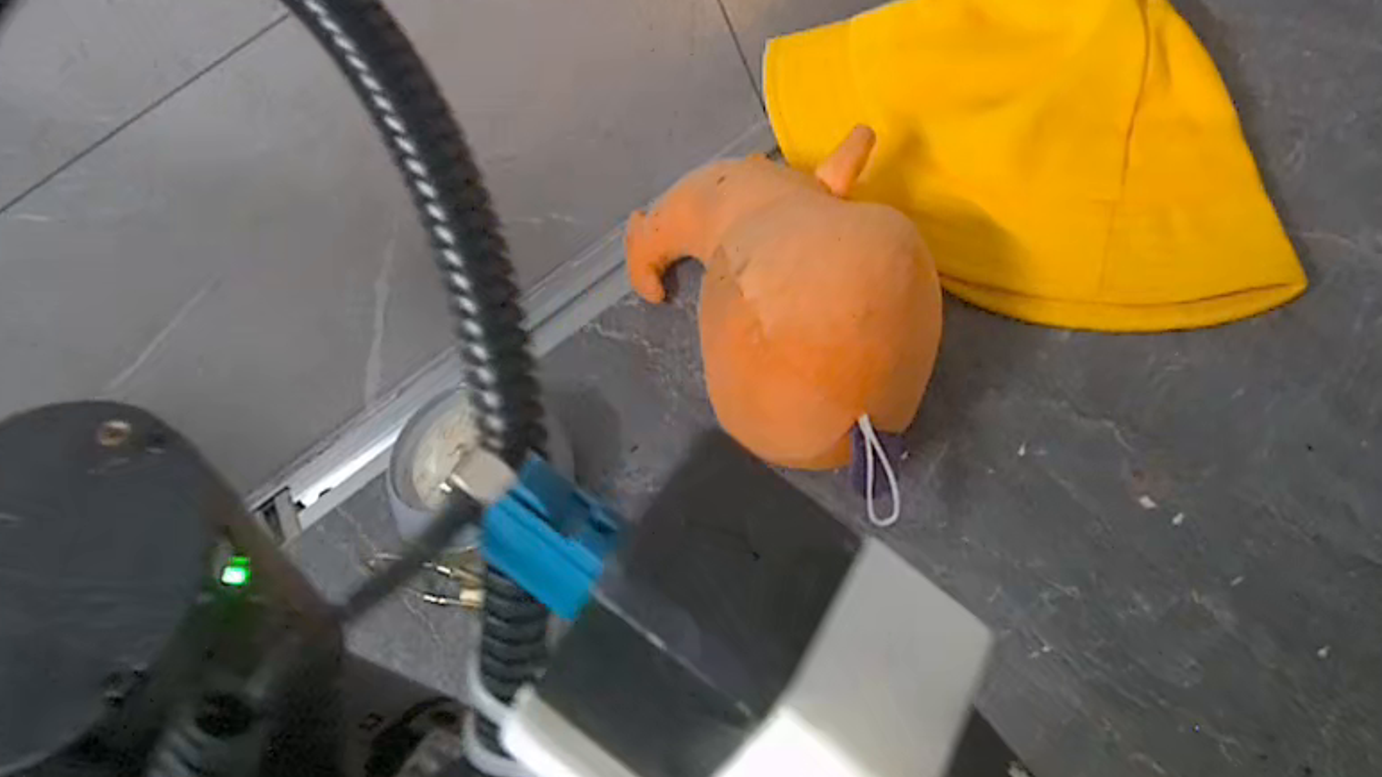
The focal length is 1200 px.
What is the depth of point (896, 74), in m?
0.638
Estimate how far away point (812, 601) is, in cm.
14.1
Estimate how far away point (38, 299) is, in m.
0.575
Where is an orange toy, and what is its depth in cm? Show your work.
Position in the image: (817, 311)
Opposite edges: (701, 350), (926, 243)
Size in the image = √((926 − 701)² + (350 − 243)²) = 249 px
Actual size ≈ 10.5 cm
Distance = focal length × actual size / size in the image = 1200 × 10.5 / 249 = 50.6 cm
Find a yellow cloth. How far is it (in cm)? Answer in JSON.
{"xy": [1032, 88], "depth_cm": 59.2}
